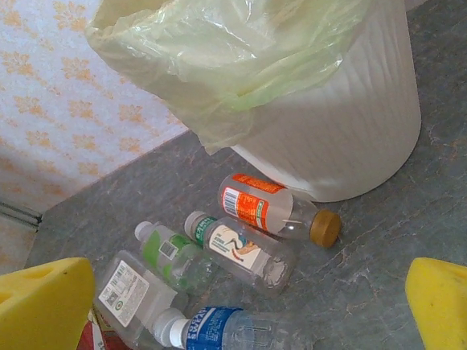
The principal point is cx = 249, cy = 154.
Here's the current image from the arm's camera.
<question>What is the vector from the point where the gripper's fingertips close together to the bottle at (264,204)? Camera axes: x right, y down, z forward. Unit: m.</question>
<answer>(0.018, 0.025, 0.279)</answer>
<question>From the spot where the gripper fingertips meet, where is the white label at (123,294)? I want three numbers in m, along the camera axes x right, y down, z forward.</question>
<answer>(-0.175, 0.158, 0.338)</answer>
